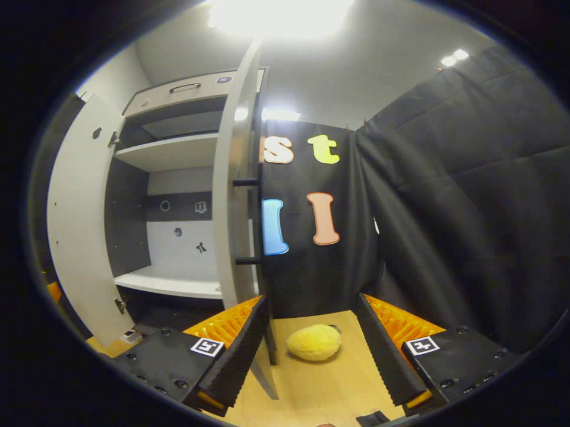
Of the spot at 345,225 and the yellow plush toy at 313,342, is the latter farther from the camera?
Nope
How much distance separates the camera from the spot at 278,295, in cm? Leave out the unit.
90.1
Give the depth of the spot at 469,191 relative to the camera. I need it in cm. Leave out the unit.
45.6
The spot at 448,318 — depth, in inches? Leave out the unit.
17.1
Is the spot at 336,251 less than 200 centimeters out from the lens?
Yep
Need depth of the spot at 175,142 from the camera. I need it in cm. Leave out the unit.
48.3
